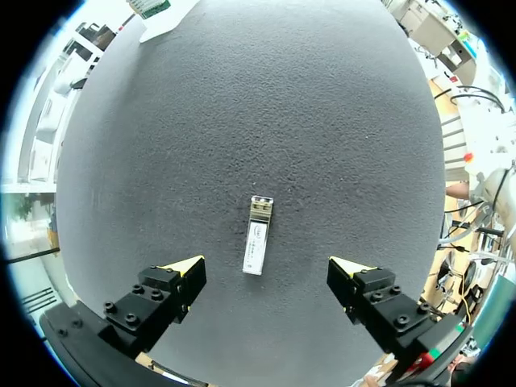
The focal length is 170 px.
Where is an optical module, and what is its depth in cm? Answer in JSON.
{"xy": [256, 246], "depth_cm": 11.1}
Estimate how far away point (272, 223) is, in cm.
11.8
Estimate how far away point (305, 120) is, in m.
0.117
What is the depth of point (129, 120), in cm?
12.6
